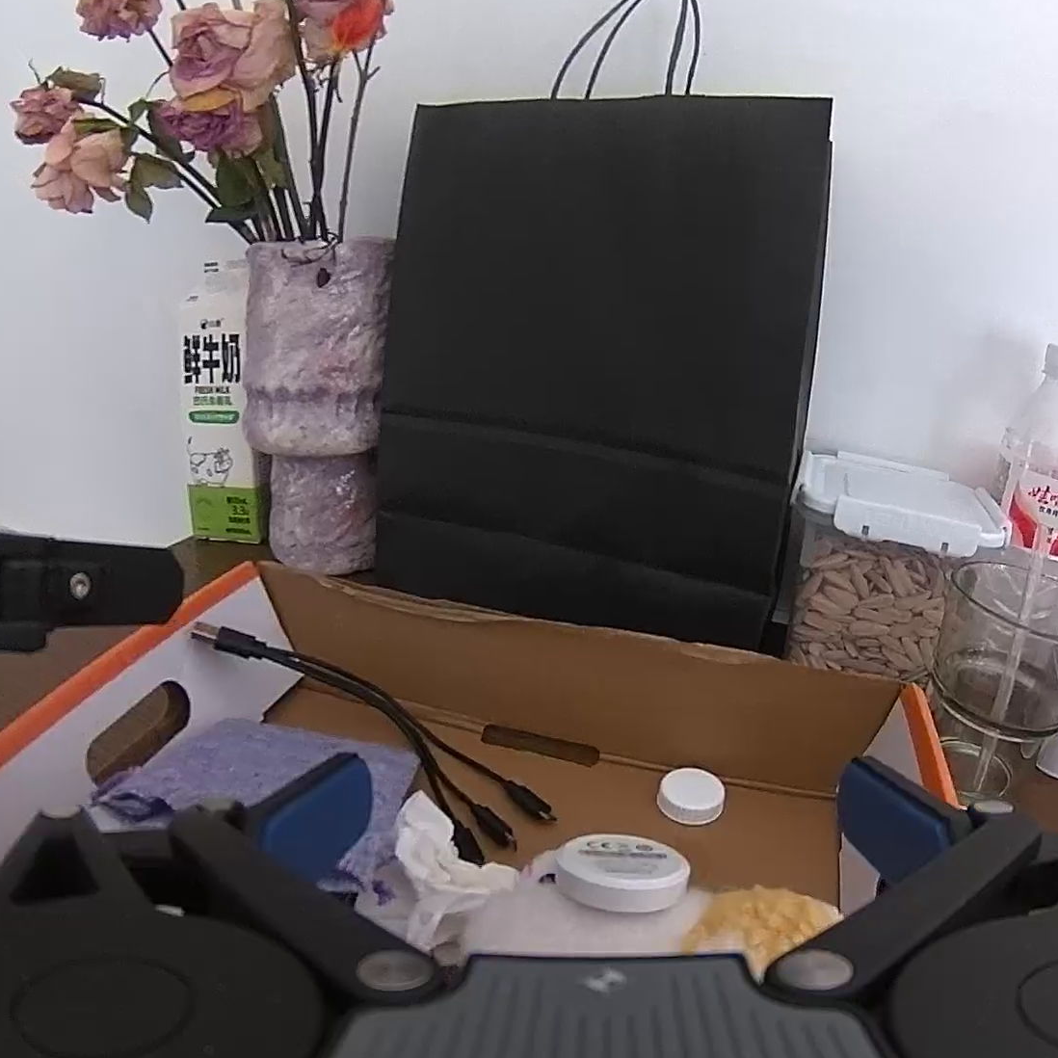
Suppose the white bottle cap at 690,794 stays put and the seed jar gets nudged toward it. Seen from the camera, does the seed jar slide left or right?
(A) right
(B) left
(B)
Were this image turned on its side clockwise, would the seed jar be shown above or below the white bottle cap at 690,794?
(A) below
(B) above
(A)
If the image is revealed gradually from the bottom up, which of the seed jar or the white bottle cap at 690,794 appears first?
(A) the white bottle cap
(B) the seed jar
(A)
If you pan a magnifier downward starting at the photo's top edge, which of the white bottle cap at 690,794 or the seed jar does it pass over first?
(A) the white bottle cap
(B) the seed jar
(B)
